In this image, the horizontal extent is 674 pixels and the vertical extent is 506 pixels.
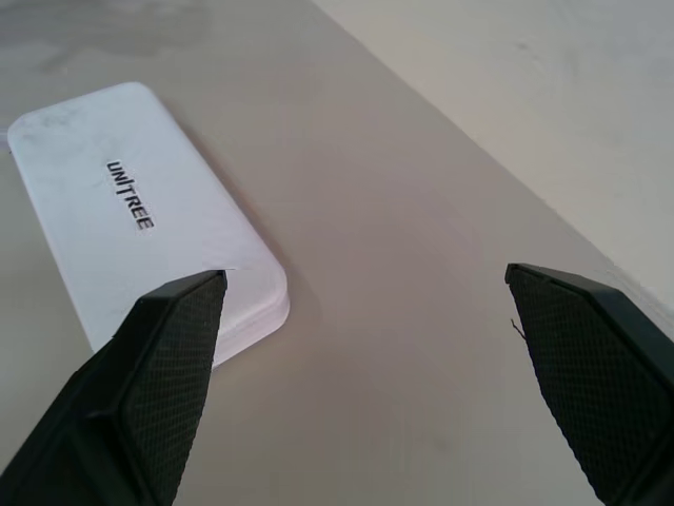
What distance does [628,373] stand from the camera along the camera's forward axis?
0.062m

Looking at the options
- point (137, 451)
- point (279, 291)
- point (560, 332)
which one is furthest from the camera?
point (279, 291)

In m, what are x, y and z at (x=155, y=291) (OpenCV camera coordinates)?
(-0.034, 0.007, 0.080)

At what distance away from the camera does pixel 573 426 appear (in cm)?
7.6

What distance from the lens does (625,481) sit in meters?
0.062

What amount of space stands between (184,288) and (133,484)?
3.4cm

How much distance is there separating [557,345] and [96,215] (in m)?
0.185

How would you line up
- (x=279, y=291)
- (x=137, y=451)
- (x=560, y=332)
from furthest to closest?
(x=279, y=291)
(x=560, y=332)
(x=137, y=451)

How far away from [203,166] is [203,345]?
0.142 meters

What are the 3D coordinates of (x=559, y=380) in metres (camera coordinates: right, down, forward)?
(0.044, 0.024, 0.080)

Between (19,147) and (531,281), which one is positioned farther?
(19,147)

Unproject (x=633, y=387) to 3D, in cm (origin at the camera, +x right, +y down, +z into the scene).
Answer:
(4.5, 2.0, 6.1)

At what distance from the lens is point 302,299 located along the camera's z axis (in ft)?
0.578

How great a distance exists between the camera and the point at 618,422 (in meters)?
0.064

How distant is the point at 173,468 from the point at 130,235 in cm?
13.4

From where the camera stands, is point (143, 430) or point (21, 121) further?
point (21, 121)

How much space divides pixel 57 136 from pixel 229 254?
4.66 inches

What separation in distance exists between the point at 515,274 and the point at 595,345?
0.030 metres

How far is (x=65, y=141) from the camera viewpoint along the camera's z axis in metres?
0.209

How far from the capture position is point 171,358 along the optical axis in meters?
0.069

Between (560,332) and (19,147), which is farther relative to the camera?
(19,147)

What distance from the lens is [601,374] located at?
6.8 cm

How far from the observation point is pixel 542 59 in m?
0.331
